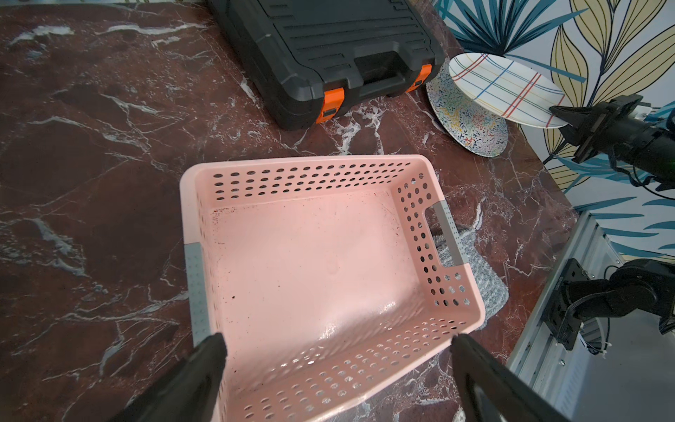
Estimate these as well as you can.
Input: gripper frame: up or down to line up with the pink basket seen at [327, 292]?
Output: down
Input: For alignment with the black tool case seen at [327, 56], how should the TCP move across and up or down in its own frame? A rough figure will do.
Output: left 1cm; up 12cm
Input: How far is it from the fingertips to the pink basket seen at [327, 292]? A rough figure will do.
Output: approx. 21cm
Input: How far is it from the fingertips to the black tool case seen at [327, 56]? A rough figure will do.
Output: approx. 34cm
